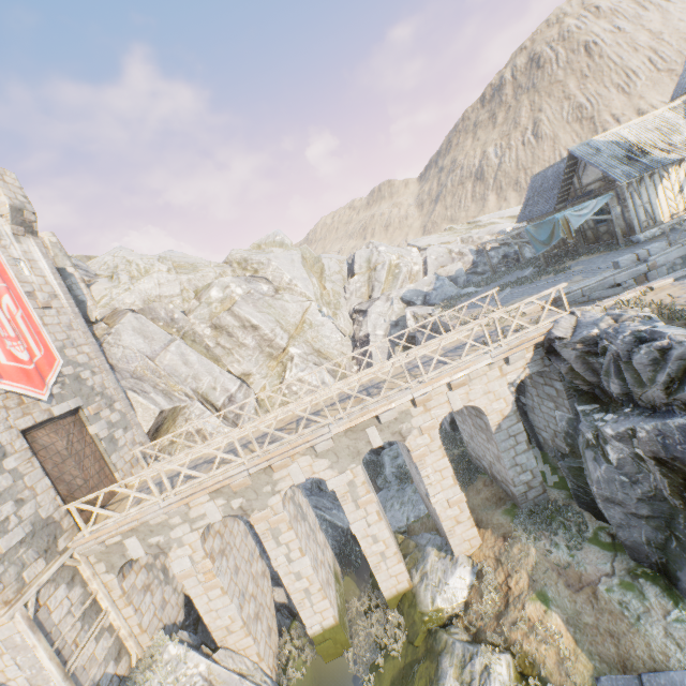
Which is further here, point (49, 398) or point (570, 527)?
point (49, 398)

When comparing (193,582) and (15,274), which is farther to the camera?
(15,274)

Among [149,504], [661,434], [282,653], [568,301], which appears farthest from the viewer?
[568,301]

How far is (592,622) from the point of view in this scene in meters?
9.24

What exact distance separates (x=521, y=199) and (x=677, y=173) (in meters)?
59.2

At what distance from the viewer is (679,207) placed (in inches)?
762

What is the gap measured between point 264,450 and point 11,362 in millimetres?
9135

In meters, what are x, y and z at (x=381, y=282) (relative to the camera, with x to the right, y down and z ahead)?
(3.49, -5.56, 31.50)

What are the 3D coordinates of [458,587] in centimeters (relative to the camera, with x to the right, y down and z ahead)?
(401, 851, 1192)

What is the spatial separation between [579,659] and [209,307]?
27.3 metres

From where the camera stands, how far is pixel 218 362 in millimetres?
25641

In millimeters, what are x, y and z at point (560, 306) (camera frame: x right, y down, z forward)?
(9685, -1650, 15305)

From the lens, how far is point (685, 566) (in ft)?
28.3

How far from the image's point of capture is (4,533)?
9492 millimetres

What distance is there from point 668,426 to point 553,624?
20.7 ft

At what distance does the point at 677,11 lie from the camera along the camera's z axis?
68.3 meters

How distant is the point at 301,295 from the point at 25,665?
25533mm

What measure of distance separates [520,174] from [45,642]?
302 feet

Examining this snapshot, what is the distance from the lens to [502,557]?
11.8 meters

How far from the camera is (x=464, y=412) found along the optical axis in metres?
14.6

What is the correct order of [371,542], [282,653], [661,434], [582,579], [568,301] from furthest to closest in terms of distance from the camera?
1. [568,301]
2. [282,653]
3. [371,542]
4. [582,579]
5. [661,434]

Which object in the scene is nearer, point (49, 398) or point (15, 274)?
point (49, 398)

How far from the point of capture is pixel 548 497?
12883 mm
